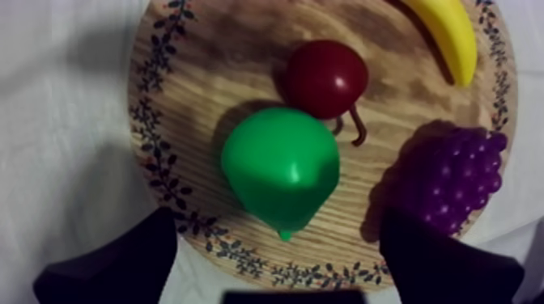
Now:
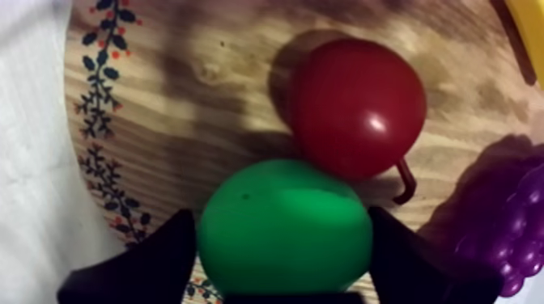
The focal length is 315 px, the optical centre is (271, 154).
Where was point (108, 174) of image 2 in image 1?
[151, 120]
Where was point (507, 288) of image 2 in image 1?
[448, 226]
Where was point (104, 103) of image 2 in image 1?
[161, 69]
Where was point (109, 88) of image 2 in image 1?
[167, 59]
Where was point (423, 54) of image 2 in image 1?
[370, 59]
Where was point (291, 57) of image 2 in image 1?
[287, 55]
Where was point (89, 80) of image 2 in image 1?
[153, 51]
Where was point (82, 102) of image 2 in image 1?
[144, 65]
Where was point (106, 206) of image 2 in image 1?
[142, 147]
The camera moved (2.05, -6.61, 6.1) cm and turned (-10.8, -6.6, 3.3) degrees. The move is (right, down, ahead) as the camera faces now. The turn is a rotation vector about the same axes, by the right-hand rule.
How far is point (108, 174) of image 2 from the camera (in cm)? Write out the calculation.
Match in image 1: (151, 120)
Lens distortion: too large to triangulate
Depth ≈ 14.0 cm
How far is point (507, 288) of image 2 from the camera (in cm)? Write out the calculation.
Match in image 1: (448, 226)
Lens distortion: too large to triangulate
Depth ≈ 12.3 cm
